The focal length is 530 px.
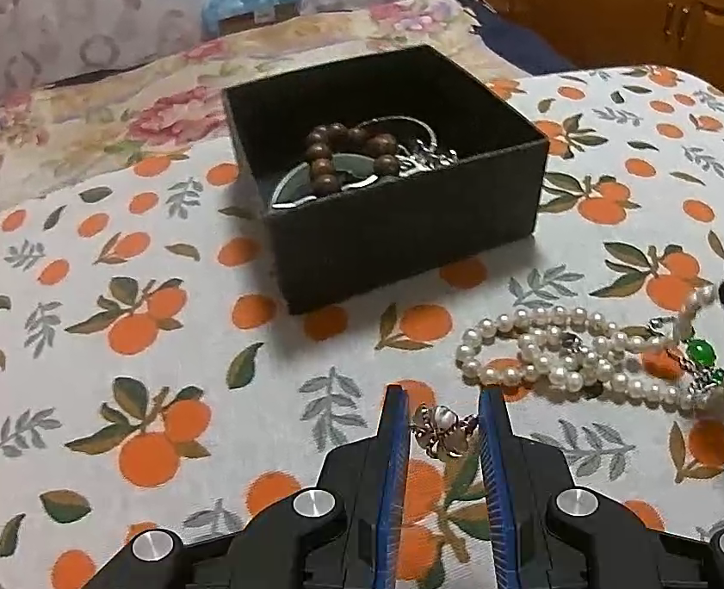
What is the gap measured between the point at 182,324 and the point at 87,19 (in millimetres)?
1991

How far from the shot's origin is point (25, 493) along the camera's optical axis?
180 mm

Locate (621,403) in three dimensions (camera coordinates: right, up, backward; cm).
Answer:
(10.1, -4.4, -18.8)

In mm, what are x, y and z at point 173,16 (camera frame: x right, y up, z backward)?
(-769, 1046, -1762)

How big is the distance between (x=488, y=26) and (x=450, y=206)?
1260 mm

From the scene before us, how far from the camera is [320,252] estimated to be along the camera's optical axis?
0.212 m

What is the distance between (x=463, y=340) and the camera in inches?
8.53

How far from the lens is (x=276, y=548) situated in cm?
7.3

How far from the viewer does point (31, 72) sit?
1.653 meters

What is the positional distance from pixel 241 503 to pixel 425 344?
0.098 meters

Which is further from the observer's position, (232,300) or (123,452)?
(232,300)

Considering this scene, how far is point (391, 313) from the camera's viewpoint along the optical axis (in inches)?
9.08

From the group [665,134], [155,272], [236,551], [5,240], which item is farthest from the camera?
[665,134]

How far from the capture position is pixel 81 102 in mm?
1139

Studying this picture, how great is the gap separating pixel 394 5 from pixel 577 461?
4.805 feet

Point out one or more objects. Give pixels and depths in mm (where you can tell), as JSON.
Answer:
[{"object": "orange-printed tablecloth", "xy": [102, 339], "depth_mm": 234}, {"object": "long white pearl necklace", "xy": [568, 356]}, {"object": "open black square box", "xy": [391, 193], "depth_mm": 203}, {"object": "green bead pendant", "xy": [701, 352], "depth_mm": 195}]

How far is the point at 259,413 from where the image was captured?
202mm

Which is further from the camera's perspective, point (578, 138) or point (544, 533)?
point (578, 138)
